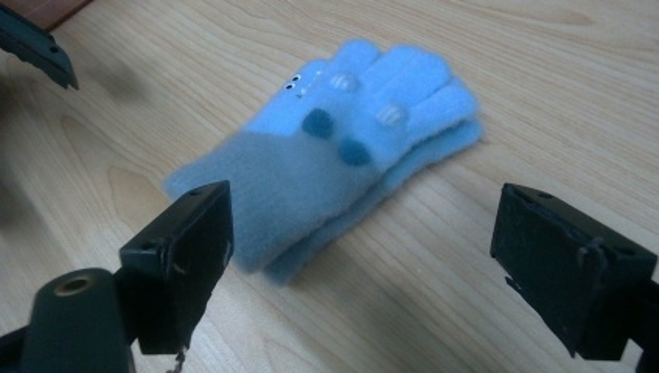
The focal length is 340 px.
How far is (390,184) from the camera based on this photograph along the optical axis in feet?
0.473

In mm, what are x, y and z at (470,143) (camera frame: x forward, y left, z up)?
(152, -64, 19)

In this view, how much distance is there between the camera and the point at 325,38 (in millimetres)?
200

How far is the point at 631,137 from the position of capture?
14.6 cm

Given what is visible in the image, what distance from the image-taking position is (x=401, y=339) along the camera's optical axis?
0.127 m

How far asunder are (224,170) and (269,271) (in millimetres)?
45

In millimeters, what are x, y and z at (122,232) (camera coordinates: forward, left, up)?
(165, 102, -23)

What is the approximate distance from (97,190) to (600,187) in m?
0.240

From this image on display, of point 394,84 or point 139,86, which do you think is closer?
point 394,84

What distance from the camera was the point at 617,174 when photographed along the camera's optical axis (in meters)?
0.140

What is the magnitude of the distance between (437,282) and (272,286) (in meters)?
0.068

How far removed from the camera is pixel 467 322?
0.414 feet

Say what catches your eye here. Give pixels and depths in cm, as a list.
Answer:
- blue gloves (342,148): 13.9 cm

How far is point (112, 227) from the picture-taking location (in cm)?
16.7

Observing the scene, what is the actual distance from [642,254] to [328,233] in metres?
0.099

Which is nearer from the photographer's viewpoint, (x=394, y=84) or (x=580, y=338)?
(x=580, y=338)

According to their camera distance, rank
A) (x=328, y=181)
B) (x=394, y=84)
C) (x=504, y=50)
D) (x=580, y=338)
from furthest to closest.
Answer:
(x=504, y=50) > (x=394, y=84) > (x=328, y=181) > (x=580, y=338)

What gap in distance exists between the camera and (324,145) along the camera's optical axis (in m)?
0.140
